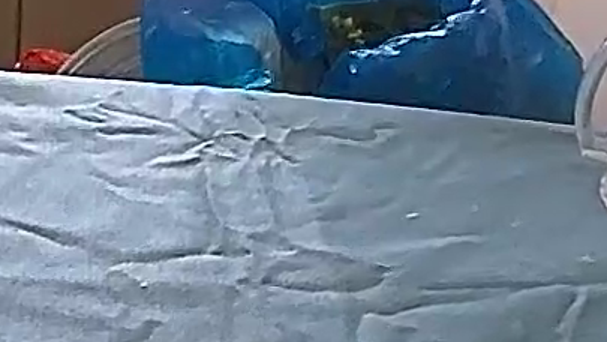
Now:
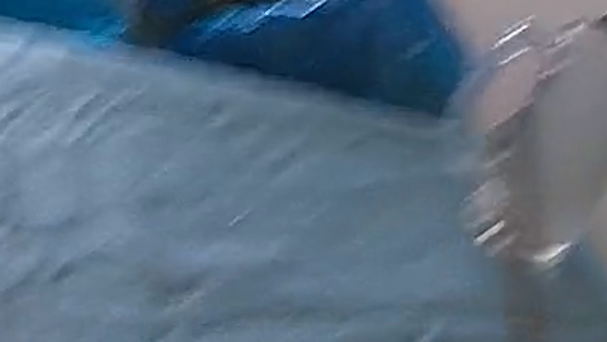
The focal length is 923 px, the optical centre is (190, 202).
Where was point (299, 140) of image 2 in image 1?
[448, 147]
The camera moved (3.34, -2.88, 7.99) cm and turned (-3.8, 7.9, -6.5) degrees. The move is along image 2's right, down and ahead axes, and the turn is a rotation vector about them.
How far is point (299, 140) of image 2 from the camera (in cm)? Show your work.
Match in image 1: (448, 147)
Lens distortion: too large to triangulate
Estimated depth ≈ 60.9 cm
